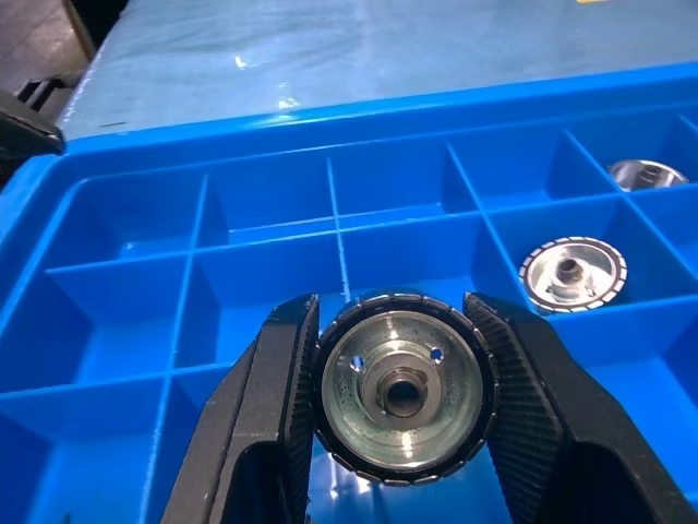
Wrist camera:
- So is the point at (75,102) further from the camera than 30 inches, would you say? Return a boolean.
- False
- Figure out whether the point at (399,459) or the point at (179,45) is nearer the camera.
- The point at (399,459)
- Find the distance between the point at (86,151) and the camera.
- 6.7 inches
- What's the distance to the point at (428,314) from the camera position?
- 3.2 inches
- Could you estimate how far the point at (277,54) is from the camera?
- 14.3 inches
